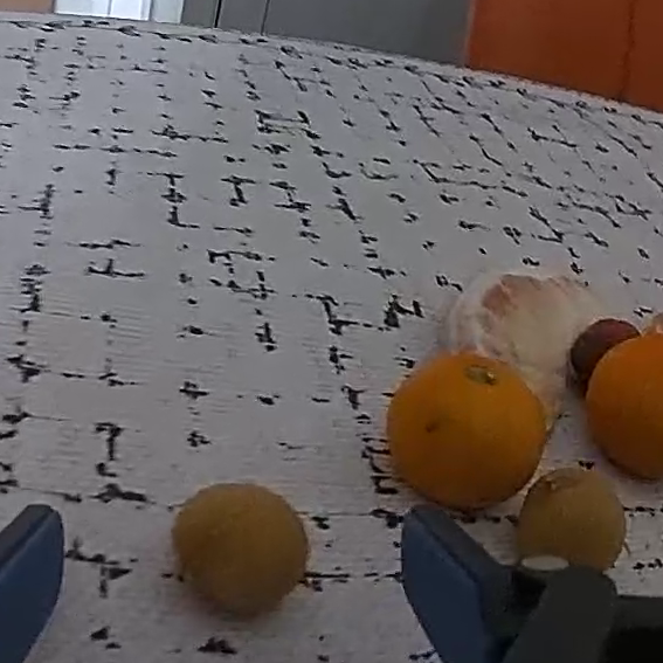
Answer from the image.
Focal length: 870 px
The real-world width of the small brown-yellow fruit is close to 28 millimetres.
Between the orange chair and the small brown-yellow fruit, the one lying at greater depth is the orange chair.
